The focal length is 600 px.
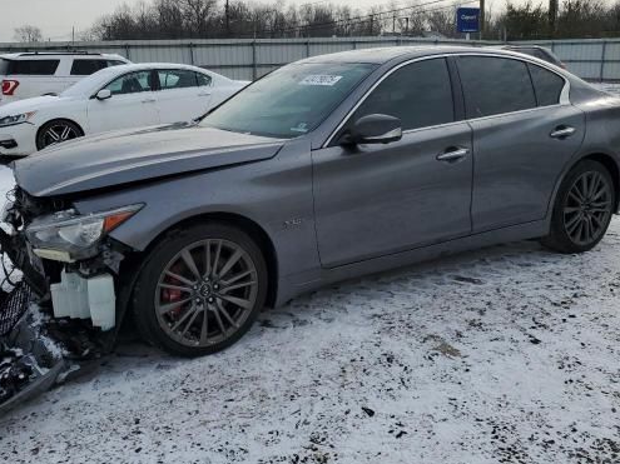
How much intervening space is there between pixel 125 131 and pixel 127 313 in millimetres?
1540

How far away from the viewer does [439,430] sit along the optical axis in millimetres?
2704

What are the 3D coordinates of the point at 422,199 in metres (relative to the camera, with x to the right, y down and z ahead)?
(0.73, -0.21, 3.89)

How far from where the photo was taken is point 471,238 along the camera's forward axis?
422cm

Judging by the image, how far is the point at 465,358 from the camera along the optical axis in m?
3.32

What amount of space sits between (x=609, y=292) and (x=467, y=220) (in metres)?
1.09

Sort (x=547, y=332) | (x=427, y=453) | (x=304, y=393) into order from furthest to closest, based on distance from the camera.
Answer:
(x=547, y=332), (x=304, y=393), (x=427, y=453)

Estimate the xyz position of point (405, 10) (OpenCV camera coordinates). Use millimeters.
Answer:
(11816, -27527, 73532)

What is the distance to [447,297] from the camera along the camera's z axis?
13.5ft

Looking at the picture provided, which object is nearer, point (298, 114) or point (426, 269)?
point (298, 114)

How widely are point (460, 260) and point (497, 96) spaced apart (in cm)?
131

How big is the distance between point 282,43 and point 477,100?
2536cm

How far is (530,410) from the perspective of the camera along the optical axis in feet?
9.32

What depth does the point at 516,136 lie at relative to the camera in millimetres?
4296

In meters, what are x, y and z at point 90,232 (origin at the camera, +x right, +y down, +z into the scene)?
(-1.08, 0.00, 2.93)

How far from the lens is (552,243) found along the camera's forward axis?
15.8ft

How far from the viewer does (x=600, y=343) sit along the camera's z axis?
3461 millimetres

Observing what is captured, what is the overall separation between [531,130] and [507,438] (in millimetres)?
2505

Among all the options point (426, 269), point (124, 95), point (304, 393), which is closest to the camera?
point (304, 393)

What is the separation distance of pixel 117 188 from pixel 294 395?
4.55ft

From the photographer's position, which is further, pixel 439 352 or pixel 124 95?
pixel 124 95

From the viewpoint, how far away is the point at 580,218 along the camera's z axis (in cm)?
479

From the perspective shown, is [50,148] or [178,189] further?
[50,148]
